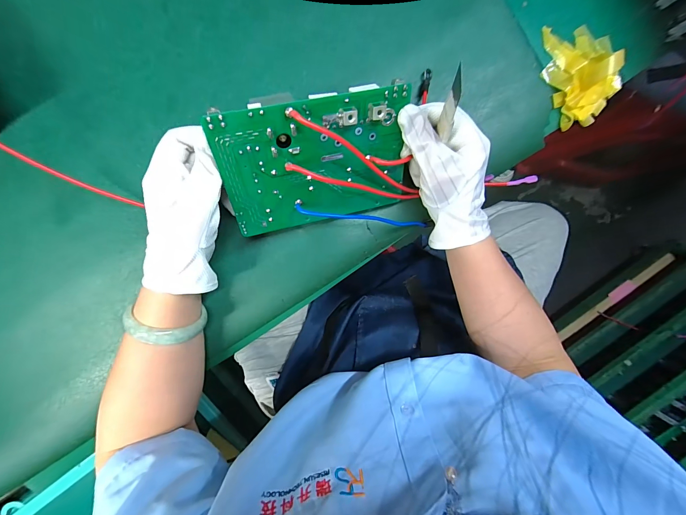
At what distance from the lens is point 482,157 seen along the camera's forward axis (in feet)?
0.85

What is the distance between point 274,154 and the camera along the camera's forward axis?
0.793 feet

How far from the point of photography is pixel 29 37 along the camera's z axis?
0.948 feet

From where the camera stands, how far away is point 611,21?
337 mm

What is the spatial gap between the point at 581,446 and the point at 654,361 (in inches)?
31.80

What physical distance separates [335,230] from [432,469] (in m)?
0.23

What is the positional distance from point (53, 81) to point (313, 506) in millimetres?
440

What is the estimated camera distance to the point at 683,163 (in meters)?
0.78

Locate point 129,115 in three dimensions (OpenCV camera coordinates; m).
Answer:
(-0.217, -0.144, 0.310)

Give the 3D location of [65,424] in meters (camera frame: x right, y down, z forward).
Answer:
(-0.305, 0.183, 0.334)

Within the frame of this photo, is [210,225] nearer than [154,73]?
Yes

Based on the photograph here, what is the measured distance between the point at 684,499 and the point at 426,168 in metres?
0.27

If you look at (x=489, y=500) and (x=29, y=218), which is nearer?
(x=489, y=500)

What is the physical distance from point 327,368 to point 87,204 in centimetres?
33.7

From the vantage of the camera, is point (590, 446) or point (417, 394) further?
point (417, 394)

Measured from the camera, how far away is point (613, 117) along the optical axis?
721 mm

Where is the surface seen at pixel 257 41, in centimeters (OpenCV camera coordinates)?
(-8.5, -21.6, 30.5)

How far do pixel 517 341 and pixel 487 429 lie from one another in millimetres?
101

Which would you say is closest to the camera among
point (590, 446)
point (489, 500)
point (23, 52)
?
point (489, 500)

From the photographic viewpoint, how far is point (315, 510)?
20.8 centimetres

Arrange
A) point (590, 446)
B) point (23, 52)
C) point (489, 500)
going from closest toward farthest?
point (489, 500) → point (590, 446) → point (23, 52)

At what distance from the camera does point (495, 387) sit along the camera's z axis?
306 mm

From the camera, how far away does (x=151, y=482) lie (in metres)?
0.24
